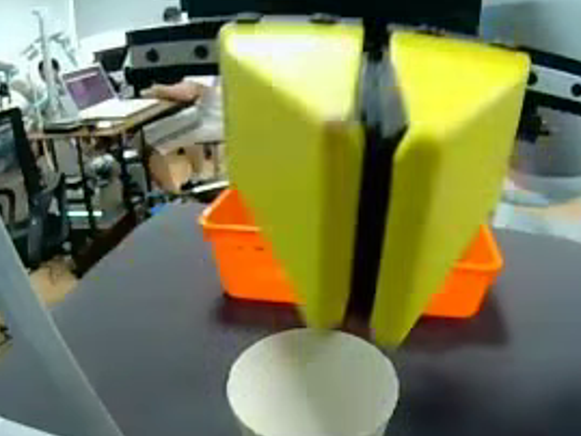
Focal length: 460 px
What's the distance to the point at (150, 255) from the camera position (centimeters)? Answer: 57.1
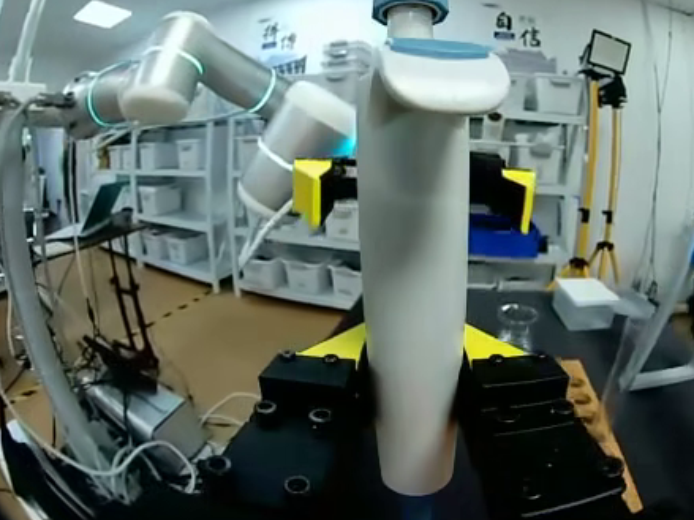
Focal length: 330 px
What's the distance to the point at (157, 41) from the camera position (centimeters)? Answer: 40.3
